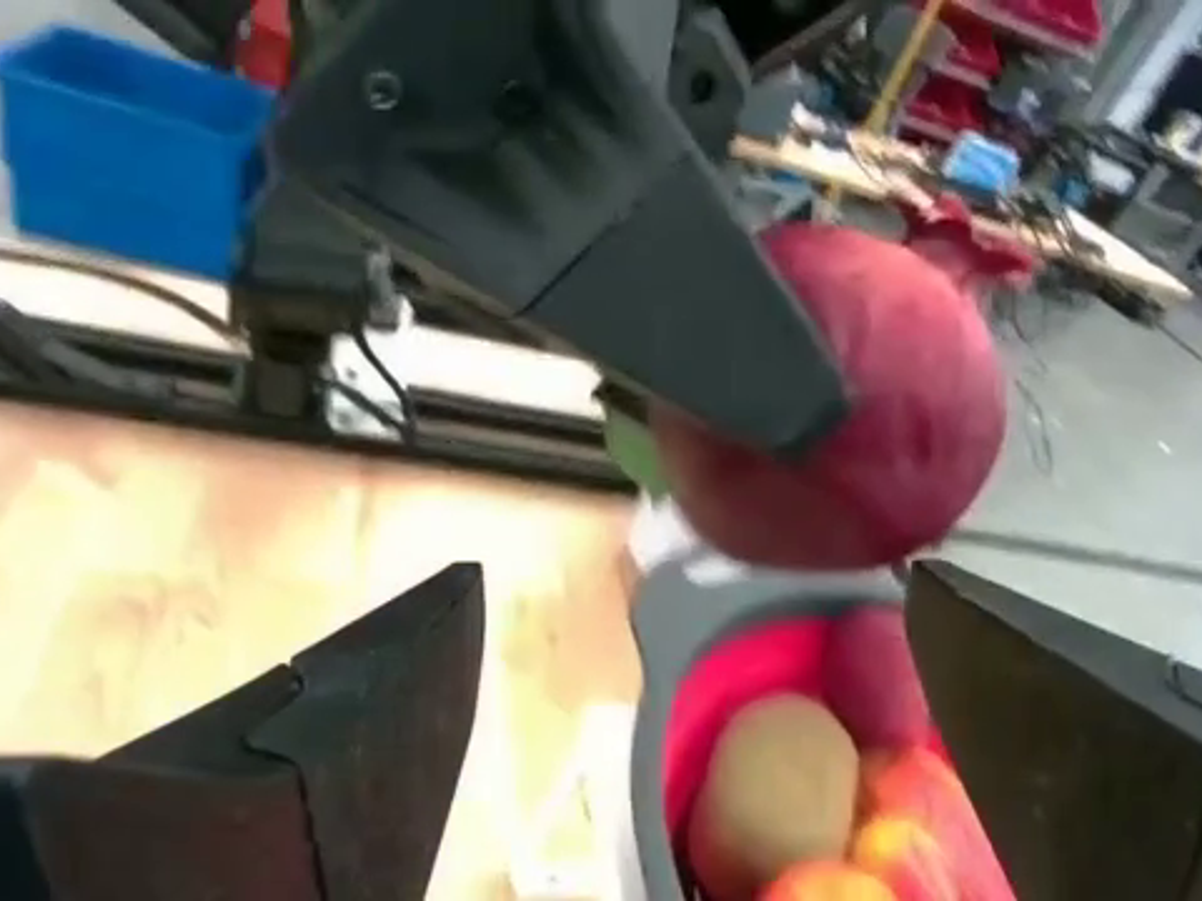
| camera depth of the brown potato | 9.1in |
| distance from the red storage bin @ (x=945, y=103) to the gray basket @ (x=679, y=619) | 210.3in |
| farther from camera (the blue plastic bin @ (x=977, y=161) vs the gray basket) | The blue plastic bin |
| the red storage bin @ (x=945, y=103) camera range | 187.1in |
